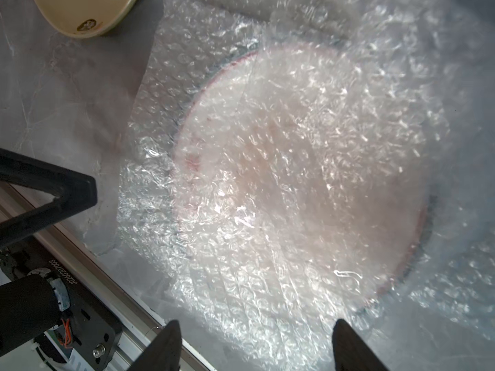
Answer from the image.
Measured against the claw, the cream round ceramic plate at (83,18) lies left.
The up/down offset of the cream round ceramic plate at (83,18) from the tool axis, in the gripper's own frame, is 5.3 inches up.
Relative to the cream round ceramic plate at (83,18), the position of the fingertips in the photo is lower.
